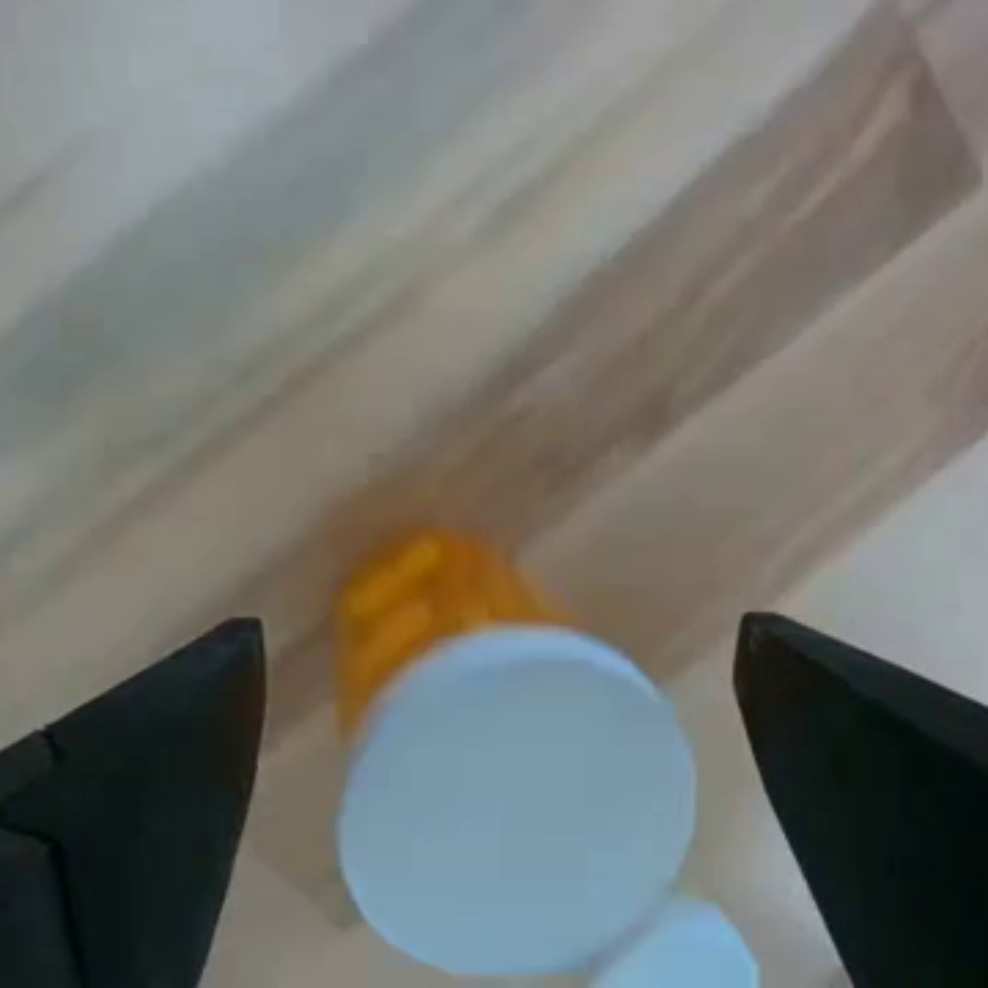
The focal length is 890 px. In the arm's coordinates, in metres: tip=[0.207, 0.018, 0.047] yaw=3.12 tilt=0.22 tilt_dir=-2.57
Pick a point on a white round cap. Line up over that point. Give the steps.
White round cap: at (517, 786)
Where the gripper would land: (503, 657)
Offset right in the image ≈ 0.001 m
Offset up in the image ≈ -0.016 m
Image right, in the arm's axes = (cos(yaw), sin(yaw)) = (cos(3.12), sin(3.12)) = (-1.000, 0.022)
Image up, in the arm's axes = (-sin(yaw), cos(yaw)) = (-0.022, -1.000)
Move = offset right × image right + offset up × image up = 0.001 × (-1.000, 0.022) + (-0.016) × (-0.022, -1.000) = (-0.001, 0.016) m
Goal = tip + move = (0.207, 0.018) + (-0.001, 0.016) = (0.206, 0.034) m
Distance to move = √((-0.001)² + 0.016²) = 0.016 m
Already lined up (within 0.02 m)? 0.016 < 0.02, so yes
